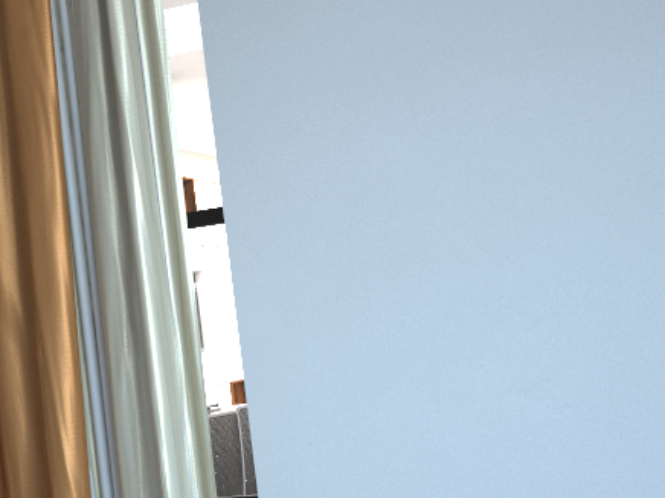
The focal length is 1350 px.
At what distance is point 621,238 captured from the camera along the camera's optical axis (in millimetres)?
1978

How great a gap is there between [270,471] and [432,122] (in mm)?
599

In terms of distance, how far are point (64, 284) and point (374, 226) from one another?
1.62 feet

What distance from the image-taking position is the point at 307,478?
211cm

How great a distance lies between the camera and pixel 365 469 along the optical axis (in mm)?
2081

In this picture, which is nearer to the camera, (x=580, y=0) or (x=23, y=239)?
(x=580, y=0)

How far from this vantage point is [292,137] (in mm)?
2127

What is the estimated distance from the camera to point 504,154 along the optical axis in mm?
2029

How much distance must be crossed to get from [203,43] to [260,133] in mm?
176

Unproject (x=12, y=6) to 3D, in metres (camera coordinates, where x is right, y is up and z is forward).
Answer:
(-0.51, 0.39, 2.16)

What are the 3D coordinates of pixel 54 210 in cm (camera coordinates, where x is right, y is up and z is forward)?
(-44, 6, 212)

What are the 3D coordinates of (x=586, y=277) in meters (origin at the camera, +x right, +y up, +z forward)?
(0.37, -0.04, 1.99)

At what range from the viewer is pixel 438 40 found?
2.06 metres

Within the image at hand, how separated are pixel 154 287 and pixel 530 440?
610mm

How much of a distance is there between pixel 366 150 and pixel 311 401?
40cm

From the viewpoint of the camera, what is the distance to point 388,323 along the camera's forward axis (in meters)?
2.08

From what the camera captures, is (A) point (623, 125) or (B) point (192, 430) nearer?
(A) point (623, 125)

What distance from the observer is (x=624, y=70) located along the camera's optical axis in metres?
1.98

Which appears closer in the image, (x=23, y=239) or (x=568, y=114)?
(x=568, y=114)

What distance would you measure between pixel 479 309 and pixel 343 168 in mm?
302

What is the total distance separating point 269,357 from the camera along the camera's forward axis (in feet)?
6.99
